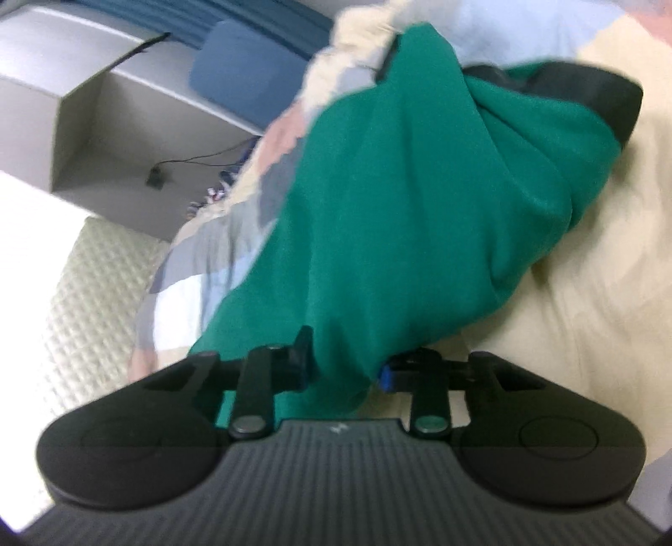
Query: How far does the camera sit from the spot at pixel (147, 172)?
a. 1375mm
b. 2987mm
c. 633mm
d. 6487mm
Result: a
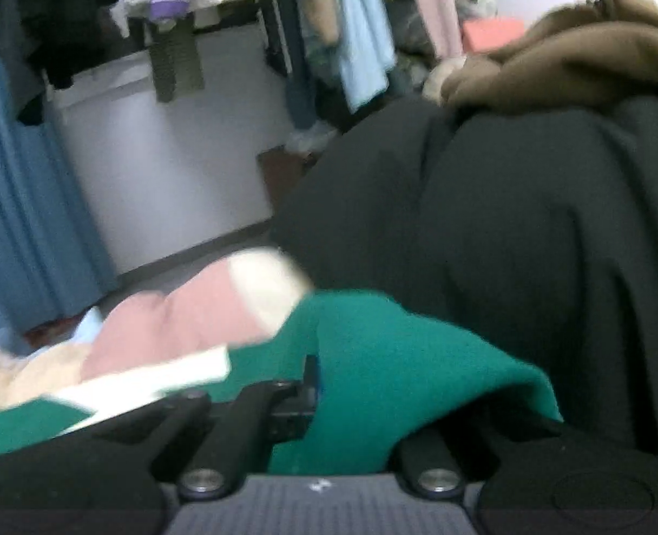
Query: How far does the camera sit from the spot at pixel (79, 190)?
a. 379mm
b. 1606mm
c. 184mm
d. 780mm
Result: b
